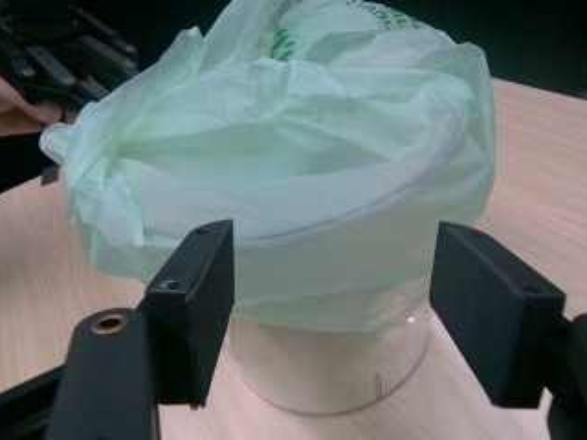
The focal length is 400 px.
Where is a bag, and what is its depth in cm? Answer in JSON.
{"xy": [301, 154], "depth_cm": 16.4}
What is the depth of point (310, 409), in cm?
23.4
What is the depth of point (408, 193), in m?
0.120
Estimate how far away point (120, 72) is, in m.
0.274
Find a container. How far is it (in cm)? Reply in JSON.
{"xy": [329, 367], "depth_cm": 25.2}
